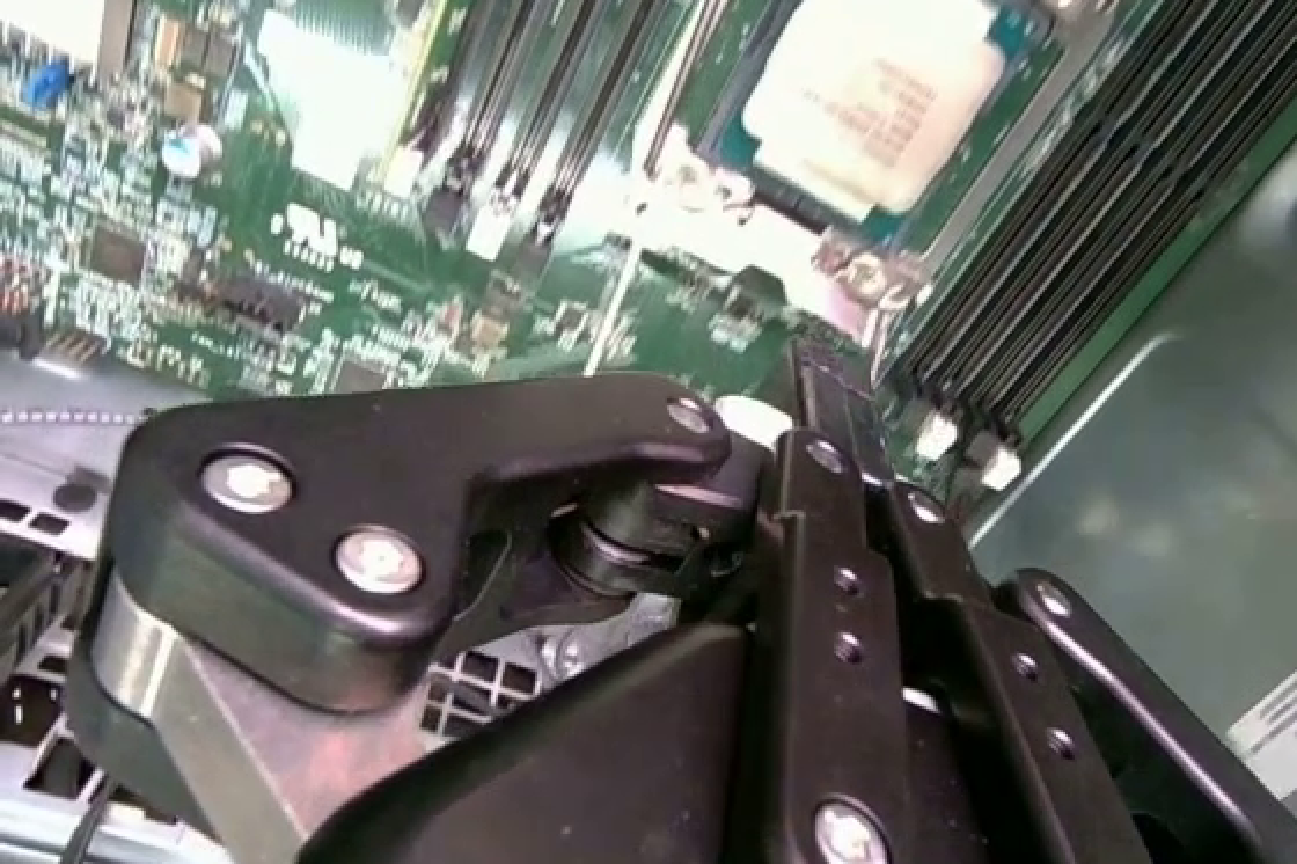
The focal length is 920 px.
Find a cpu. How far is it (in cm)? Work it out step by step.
Location: (867, 89)
Edge pixels: (786, 28), (962, 134)
Apparent size = √((962 - 786)² + (134 - 28)²) = 205 px
Real size ≈ 4.3 cm
Depth = focal length × real size / apparent size = 920 × 4.3 / 205 = 19.3 cm
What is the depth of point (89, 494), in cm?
26.2
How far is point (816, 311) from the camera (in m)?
0.211
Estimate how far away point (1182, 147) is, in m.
0.200
